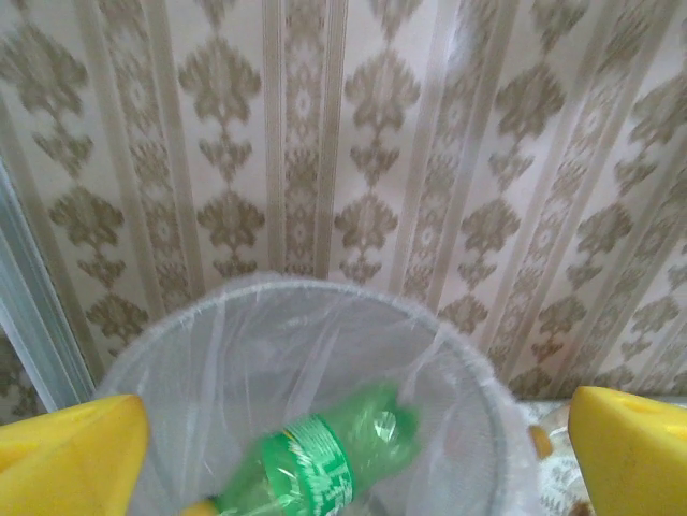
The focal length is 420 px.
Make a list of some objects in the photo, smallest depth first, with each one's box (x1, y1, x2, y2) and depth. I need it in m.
1. green plastic bottle: [211, 383, 420, 516]; 0.241 m
2. white trash bin: [97, 275, 540, 516]; 0.381 m

